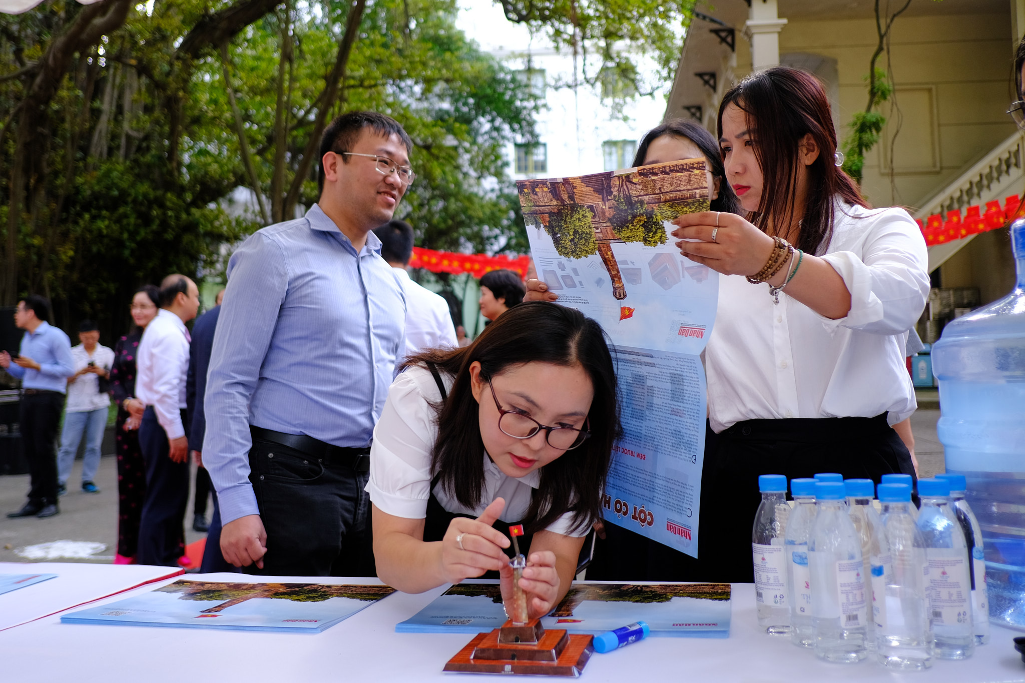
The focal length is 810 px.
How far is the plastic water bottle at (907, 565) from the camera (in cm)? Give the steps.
Edge pixels: (904, 484), (904, 670)
True size across the view ≈ 24.5 cm
Size in pixels = 670 − 484 = 186 px
Distance = focal length × true size / size in pixels = 810 × 24.5 / 186 = 106.7 cm
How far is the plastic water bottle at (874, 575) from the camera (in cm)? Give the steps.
Edge pixels: (851, 479), (875, 650)
True size across the view ≈ 23.7 cm
Size in pixels = √((875 − 851)² + (650 − 479)²) = 173 px
Distance = focal length × true size / size in pixels = 810 × 23.7 / 173 = 111.0 cm
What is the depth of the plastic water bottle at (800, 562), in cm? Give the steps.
Edge pixels: (801, 478), (798, 645)
True size across the view ≈ 24.0 cm
Size in pixels = √((801 − 798)² + (645 − 478)²) = 167 px
Distance = focal length × true size / size in pixels = 810 × 24.0 / 167 = 116.4 cm
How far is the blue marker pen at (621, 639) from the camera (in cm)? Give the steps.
Edge pixels: (593, 647), (648, 626)
True size across the view ≈ 8.8 cm
Size in pixels = √((648 − 593)² + (647 − 626)²) = 59 px
Distance = focal length × true size / size in pixels = 810 × 8.8 / 59 = 120.8 cm
